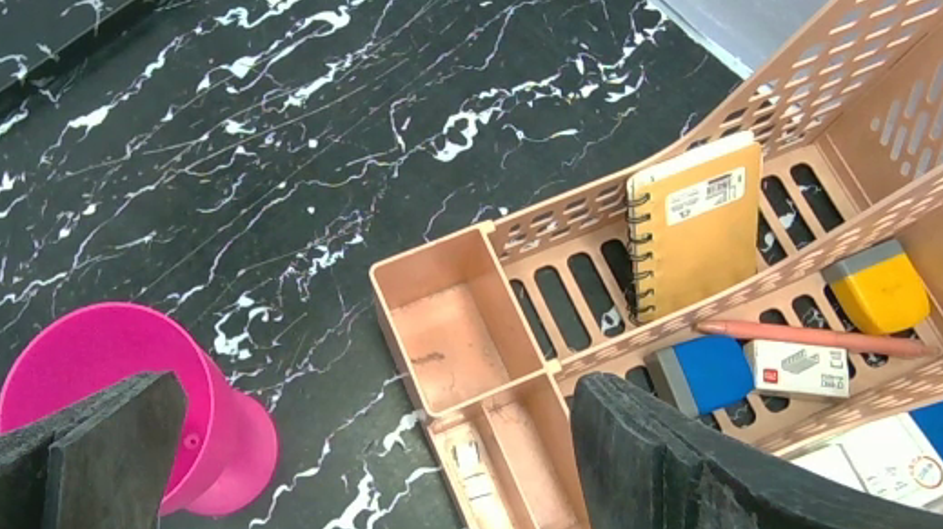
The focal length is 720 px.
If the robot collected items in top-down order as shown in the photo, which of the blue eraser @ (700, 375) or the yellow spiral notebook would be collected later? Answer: The blue eraser
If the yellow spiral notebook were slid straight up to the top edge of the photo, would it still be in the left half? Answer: No
